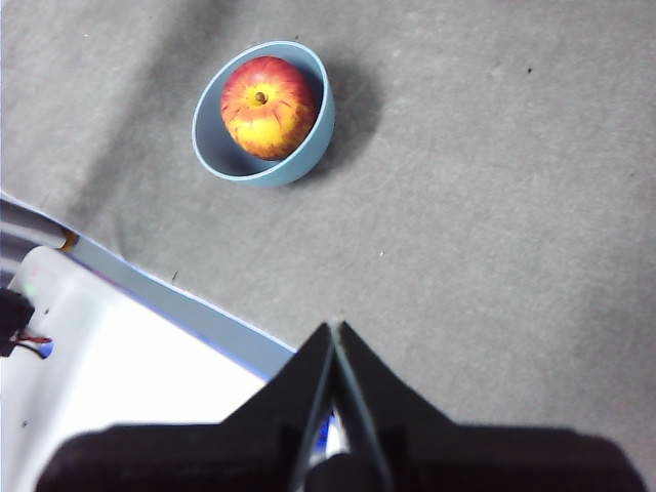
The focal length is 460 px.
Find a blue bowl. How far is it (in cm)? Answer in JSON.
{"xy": [217, 151], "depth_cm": 37.8}
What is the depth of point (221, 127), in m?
0.387
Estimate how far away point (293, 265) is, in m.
0.367
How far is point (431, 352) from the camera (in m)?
0.307
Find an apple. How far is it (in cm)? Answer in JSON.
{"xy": [268, 99], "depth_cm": 34.8}
